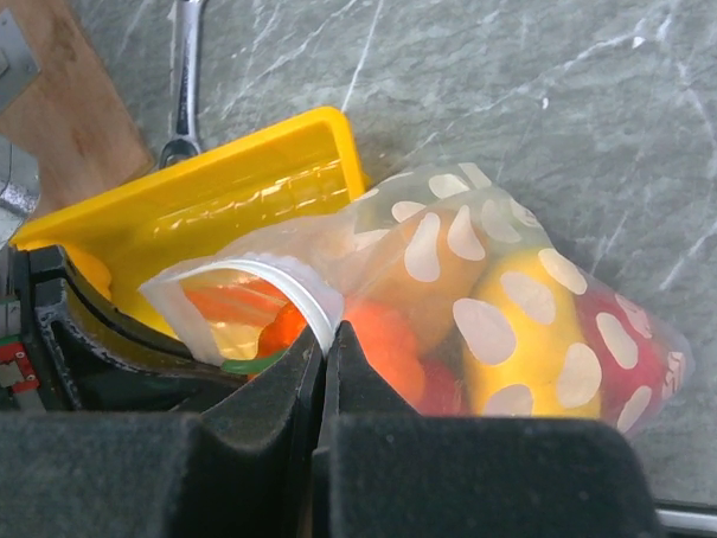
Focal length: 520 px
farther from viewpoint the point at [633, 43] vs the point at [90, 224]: the point at [90, 224]
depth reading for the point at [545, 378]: 0.239 m
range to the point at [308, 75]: 0.447 m
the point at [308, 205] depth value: 0.435 m
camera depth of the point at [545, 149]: 0.381 m
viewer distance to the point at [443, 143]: 0.405 m
